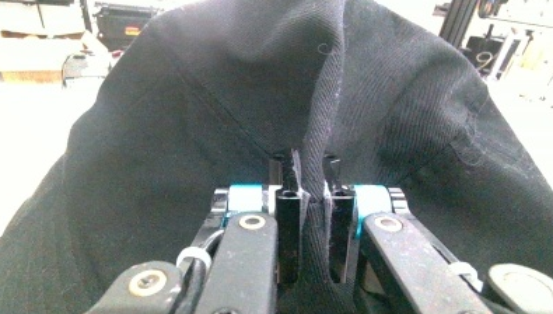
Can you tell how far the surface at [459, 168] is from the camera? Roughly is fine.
Roughly 16 cm.
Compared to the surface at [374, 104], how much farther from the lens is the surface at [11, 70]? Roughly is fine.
Roughly 177 cm.
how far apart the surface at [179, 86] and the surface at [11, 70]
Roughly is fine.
Roughly 251 cm.
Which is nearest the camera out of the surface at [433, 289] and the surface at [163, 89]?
The surface at [433, 289].
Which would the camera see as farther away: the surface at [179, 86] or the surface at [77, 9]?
The surface at [77, 9].
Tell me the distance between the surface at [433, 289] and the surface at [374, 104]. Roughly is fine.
Roughly 12 cm.
